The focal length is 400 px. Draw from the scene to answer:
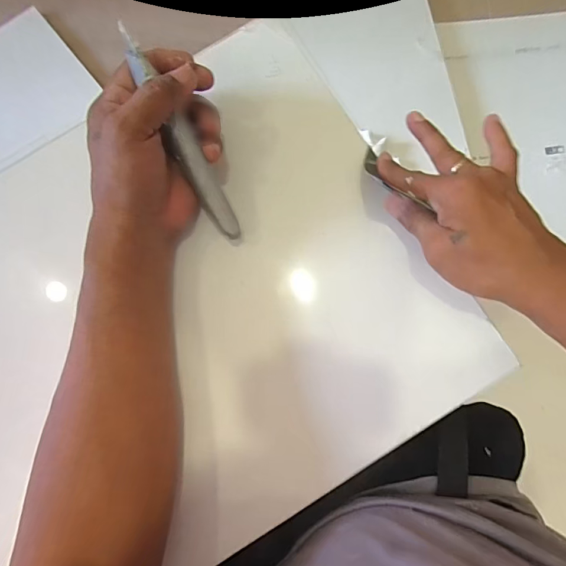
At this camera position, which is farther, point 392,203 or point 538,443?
point 538,443

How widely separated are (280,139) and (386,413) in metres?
0.239

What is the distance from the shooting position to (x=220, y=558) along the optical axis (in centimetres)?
29.8

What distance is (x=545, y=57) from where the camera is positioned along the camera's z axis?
2.945 feet

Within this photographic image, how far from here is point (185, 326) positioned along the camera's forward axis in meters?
0.320

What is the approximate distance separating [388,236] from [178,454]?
0.237 metres

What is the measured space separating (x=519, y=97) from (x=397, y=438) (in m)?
0.900

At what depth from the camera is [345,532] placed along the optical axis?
0.279 m

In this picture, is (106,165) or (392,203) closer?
(106,165)

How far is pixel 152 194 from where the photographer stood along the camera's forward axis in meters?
0.274

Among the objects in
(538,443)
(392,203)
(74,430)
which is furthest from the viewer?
(538,443)

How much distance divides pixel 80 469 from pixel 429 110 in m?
0.891

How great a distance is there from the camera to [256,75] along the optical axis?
1.125ft

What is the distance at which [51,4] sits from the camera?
35.72 inches

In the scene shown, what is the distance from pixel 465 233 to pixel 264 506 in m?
0.245

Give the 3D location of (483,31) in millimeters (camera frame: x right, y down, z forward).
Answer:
(452, -567, 894)

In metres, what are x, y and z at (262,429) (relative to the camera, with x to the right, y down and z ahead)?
(-0.016, 0.112, 0.304)

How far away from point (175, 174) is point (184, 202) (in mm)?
21

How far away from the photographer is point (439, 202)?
275mm

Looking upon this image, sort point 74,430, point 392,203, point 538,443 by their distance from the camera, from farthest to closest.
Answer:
point 538,443 > point 392,203 > point 74,430

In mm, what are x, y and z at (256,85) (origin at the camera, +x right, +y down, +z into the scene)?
(-23, -169, 341)

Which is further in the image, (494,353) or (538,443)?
(538,443)

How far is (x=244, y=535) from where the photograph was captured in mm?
300
